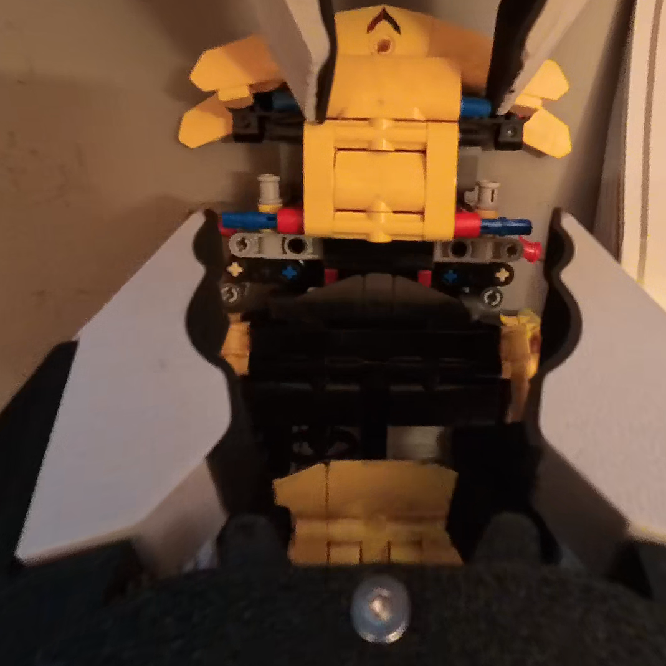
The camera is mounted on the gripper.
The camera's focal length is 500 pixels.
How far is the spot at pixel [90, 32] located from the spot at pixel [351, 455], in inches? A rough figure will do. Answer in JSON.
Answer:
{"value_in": 6}
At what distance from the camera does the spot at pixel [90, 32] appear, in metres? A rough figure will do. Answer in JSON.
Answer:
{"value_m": 0.15}
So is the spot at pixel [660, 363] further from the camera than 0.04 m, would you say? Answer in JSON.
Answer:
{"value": true}
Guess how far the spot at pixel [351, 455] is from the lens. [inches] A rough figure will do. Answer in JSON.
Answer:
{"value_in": 6}
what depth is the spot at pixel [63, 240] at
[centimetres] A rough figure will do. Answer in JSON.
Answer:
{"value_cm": 18}
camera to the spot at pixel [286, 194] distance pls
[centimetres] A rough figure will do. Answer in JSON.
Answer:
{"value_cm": 16}
